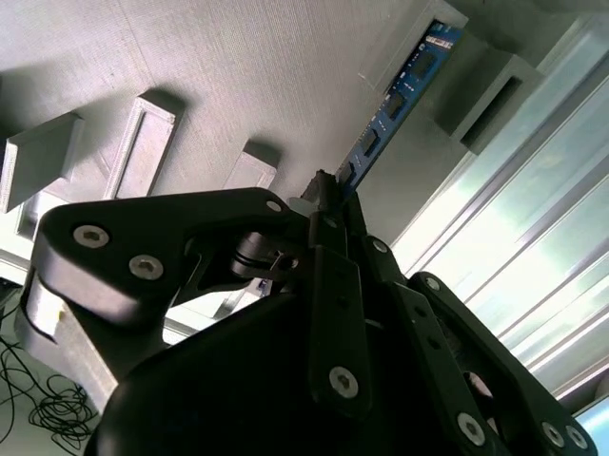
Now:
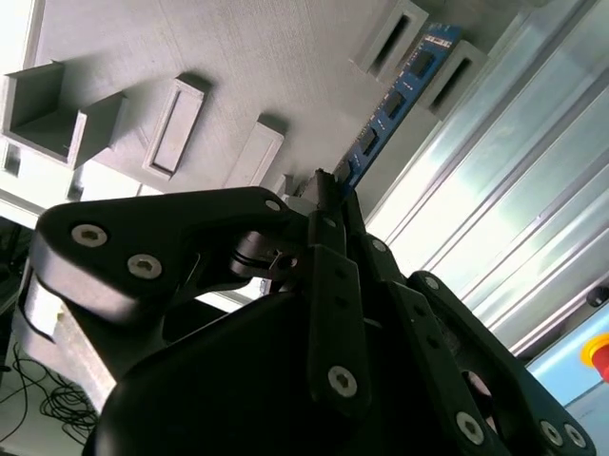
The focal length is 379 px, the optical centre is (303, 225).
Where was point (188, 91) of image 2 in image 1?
[155, 113]
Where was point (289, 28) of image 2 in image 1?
[284, 35]
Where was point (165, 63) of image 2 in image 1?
[127, 76]
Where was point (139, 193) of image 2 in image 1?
hidden
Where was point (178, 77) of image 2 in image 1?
[143, 95]
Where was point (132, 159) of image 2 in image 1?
[92, 190]
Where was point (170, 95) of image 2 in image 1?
[133, 117]
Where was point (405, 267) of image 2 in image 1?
hidden
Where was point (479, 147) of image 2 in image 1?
[514, 181]
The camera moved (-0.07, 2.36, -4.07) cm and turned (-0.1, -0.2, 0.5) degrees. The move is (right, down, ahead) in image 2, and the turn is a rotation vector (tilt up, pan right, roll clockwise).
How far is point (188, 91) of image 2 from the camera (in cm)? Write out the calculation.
Match in image 1: (155, 113)
Lens distortion: small
With the camera's turn undone = (155, 113) rotated by (0.1, 0.2, -0.5) degrees = (155, 114)
Disparity in x = 155 − 188 = -33 px
Pixels from centre = 155 − 303 = -148 px
Depth = (focal length × move right − pixels from centre × move ahead) / disparity = (379 × (-0.07) − (-148) × (-4.07)) / (-33) = (-26.53 − 602.36) / (-33) = -628.89 / (-33) = 19.1 cm
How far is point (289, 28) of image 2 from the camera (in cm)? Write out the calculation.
Match in image 1: (284, 35)
Lens distortion: small
With the camera's turn undone = (284, 35) rotated by (0.1, 0.2, -0.5) degrees = (284, 34)
Disparity in y = 34 − 28 = 6 px, too small to triangulate
Estimated depth ≈ 18.8 cm
